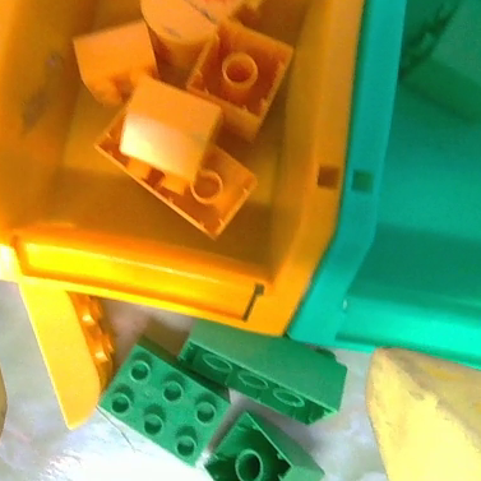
The yellow-orange bin at (x=56, y=68) - up or down from the gripper axis in the wrist image? Use a full sentence. In image space, the end effector points at the yellow-orange bin at (x=56, y=68) after moving up.
Is the target, the yellow-orange bin at (x=56, y=68), left or right of where the fingers are? Use a full sentence. For alignment with the yellow-orange bin at (x=56, y=68), the direction of travel is left.
How far ahead of the fingertips is the yellow-orange bin at (x=56, y=68), measured along the gripper's pointing direction? Round it. Use a full sentence. The remaining forward travel before the fingers are even with the yellow-orange bin at (x=56, y=68) is 5 inches.
